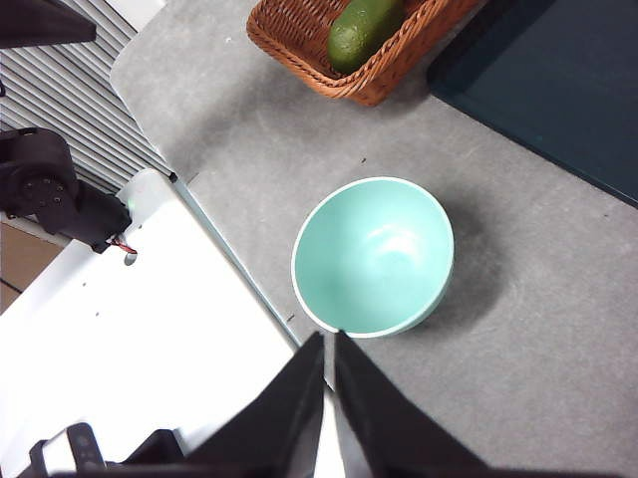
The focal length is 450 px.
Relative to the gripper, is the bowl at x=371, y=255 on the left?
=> No.
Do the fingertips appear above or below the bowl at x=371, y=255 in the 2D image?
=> Below.
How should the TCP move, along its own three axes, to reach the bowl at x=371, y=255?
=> Right by 36 mm / down by 76 mm / forward by 236 mm.
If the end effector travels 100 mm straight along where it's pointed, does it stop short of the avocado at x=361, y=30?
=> Yes.
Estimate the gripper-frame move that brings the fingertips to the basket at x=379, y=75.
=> Right by 43 mm / up by 63 mm / forward by 296 mm.
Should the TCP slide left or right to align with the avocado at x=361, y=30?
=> Right.
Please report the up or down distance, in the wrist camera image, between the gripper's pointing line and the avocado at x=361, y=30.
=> Up by 99 mm.
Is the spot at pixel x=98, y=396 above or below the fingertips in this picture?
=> Below.
